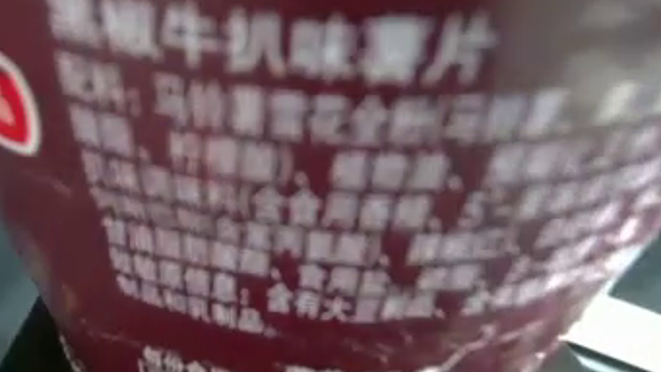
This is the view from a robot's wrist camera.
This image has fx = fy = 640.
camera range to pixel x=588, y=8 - 3.8 cm
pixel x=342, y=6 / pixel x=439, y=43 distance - 0.6 cm
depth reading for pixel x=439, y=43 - 3.7 cm
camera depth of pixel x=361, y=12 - 3.5 cm
